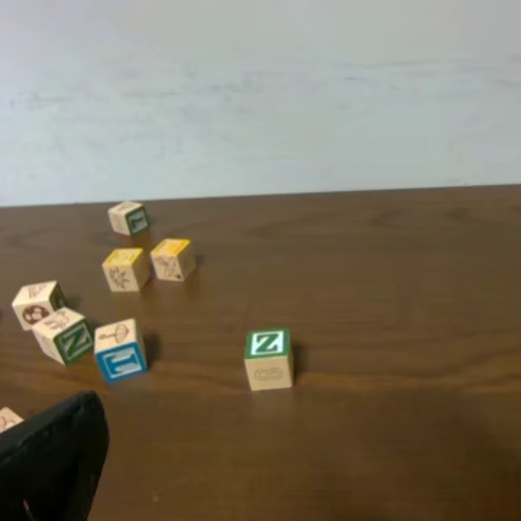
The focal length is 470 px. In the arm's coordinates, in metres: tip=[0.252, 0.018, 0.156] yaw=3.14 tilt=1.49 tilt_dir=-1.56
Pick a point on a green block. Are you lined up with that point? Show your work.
Green block: pixel (267, 340)
Where the gripper would land if lowered vertically: below the image
Gap right in the image ~ -0.058 m
Gap up in the image ~ 0.193 m
Image right, in the arm's axes = (cos(yaw), sin(yaw)) = (cos(3.14), sin(3.14)) = (-1.000, 0.002)
Image up, in the arm's axes = (-sin(yaw), cos(yaw)) = (-0.002, -1.000)
Move = gap right * image right + gap up * image up = -0.058 * (-1.000, 0.002) + 0.193 * (-0.002, -1.000) = (0.058, -0.193) m
New position = tip + move = (0.252, 0.018) + (0.058, -0.193) = (0.310, -0.175) m
Distance to move = sqrt(0.058**2 + (-0.193)**2) = 0.202 m
Lined up (within 0.02 m)? 0.202 >= 0.02, so no
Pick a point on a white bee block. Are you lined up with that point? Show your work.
White bee block: pixel (38, 301)
Where the gripper would land if lowered vertically: below the image
Gap right in the image ~ -0.261 m
Gap up in the image ~ 0.259 m
Image right, in the arm's axes = (cos(yaw), sin(yaw)) = (cos(3.14), sin(3.14)) = (-1.000, 0.002)
Image up, in the arm's axes = (-sin(yaw), cos(yaw)) = (-0.002, -1.000)
Move = gap right * image right + gap up * image up = -0.261 * (-1.000, 0.002) + 0.259 * (-0.002, -1.000) = (0.260, -0.260) m
New position = tip + move = (0.252, 0.018) + (0.260, -0.260) = (0.512, -0.242) m
Distance to move = sqrt(0.260**2 + (-0.260)**2) = 0.368 m
Lined up (within 0.02 m)? 0.368 >= 0.02, so no
